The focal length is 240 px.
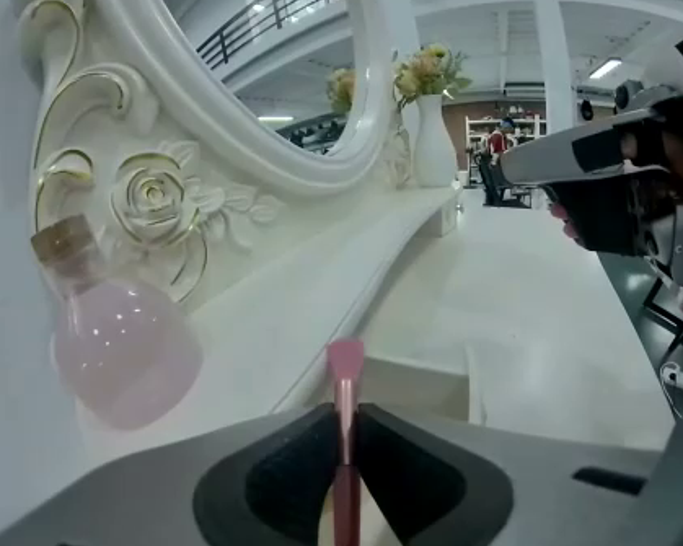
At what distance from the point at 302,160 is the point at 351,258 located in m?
0.126

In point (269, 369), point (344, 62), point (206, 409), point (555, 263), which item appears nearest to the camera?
point (206, 409)

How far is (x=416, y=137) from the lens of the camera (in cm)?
51.3

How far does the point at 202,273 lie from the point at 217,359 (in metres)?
0.086

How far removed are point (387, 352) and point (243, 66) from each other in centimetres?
497.3

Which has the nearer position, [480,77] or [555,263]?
[555,263]

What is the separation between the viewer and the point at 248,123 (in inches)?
7.78

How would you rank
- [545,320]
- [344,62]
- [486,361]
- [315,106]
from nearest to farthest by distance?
[486,361] < [545,320] < [344,62] < [315,106]

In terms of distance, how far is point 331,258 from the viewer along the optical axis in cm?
24.9

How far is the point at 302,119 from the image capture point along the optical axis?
347.2 cm

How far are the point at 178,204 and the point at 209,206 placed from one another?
4.2 centimetres

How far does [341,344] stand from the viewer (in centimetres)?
11.6

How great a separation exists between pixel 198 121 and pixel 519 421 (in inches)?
13.42

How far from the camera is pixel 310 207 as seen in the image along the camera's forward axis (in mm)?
306

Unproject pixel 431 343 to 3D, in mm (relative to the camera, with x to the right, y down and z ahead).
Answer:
(93, 72, 240)

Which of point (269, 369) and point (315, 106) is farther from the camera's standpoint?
point (315, 106)

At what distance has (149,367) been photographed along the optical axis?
0.332 ft

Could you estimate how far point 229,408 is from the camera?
0.104 m

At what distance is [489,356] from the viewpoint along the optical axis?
0.681 feet

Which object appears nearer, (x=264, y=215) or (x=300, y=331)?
(x=300, y=331)

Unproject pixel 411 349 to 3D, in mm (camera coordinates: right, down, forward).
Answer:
(71, 77, 237)

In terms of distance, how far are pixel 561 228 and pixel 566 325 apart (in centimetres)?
37.6

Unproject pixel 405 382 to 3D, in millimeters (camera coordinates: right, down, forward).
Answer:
(41, 70, 146)
